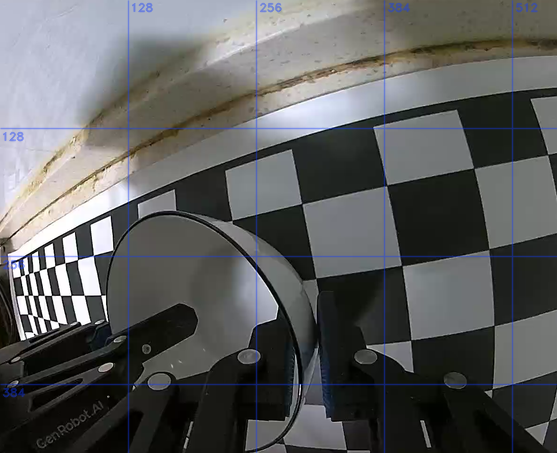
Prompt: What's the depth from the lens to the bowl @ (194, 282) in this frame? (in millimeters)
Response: The bowl @ (194, 282) is at a depth of 159 mm.

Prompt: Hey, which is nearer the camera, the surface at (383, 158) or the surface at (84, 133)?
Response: Of the surface at (383, 158) and the surface at (84, 133), the lower depth value goes to the surface at (383, 158).

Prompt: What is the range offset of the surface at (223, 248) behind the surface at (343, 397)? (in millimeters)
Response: The camera's distance to the surface at (223, 248) is greater than its distance to the surface at (343, 397) by 89 mm.

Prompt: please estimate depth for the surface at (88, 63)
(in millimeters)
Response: The distance between the lens and the surface at (88, 63) is 103 mm.

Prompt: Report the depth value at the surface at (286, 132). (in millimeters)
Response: The distance from the camera to the surface at (286, 132) is 146 mm.

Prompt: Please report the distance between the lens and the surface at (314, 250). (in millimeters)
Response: The picture puts the surface at (314, 250) at a depth of 142 mm.

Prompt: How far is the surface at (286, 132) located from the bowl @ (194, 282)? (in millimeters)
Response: The straight-line distance between the surface at (286, 132) and the bowl @ (194, 282) is 97 mm.

